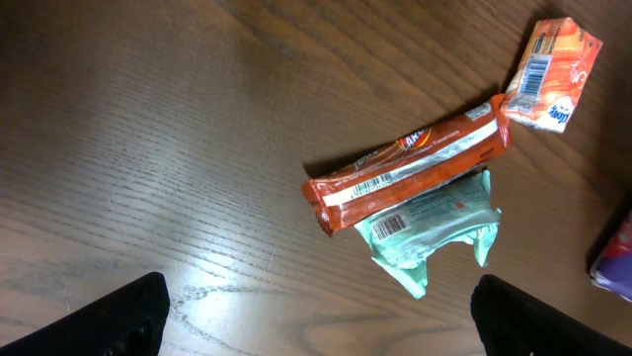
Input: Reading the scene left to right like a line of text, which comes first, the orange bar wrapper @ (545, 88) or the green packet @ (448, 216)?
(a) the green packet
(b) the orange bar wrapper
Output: (a) the green packet
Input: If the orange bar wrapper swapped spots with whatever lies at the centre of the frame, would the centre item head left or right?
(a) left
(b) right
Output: (b) right
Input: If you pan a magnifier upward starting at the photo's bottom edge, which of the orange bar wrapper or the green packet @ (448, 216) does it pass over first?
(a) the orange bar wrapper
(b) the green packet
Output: (b) the green packet
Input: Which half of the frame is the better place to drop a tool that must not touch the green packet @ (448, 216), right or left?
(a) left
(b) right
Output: (a) left
